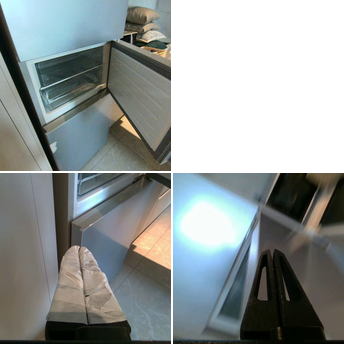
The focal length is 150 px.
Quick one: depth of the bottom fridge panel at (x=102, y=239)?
678 millimetres.
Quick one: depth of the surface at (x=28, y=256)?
475 millimetres.
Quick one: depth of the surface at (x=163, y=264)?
1563 millimetres.
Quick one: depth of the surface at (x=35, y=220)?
427 millimetres.
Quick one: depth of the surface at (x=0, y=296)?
463 millimetres.
